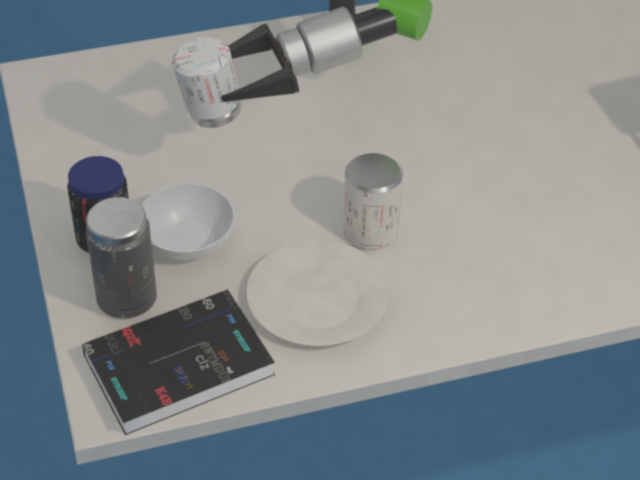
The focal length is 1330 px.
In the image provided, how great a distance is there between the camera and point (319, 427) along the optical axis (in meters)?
2.551

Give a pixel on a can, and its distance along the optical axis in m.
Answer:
(372,201), 1.669 m

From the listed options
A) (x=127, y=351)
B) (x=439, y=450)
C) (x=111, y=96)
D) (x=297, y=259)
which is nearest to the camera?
(x=127, y=351)

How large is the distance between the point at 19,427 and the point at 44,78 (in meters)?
0.841

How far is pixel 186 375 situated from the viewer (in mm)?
1558

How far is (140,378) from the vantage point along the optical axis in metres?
1.554

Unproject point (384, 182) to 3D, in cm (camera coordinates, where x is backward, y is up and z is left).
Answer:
(-166.7, 7.2, -8.1)

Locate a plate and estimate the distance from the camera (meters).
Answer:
(317,292), 1.678 meters

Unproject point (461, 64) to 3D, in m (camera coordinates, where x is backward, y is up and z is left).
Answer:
(-2.010, 0.265, -0.214)

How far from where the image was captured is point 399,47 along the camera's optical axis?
6.682 feet

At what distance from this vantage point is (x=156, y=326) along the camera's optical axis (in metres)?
1.609

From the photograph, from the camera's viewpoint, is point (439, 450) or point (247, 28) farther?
point (439, 450)

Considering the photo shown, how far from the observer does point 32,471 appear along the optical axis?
2471 millimetres

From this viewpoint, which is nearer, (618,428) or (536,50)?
(536,50)

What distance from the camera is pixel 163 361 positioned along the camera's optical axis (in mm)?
1572

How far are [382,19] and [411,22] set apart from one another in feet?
0.122

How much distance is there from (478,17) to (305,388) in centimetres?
78.3

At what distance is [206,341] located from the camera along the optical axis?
1594 millimetres

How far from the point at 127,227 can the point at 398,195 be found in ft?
1.155
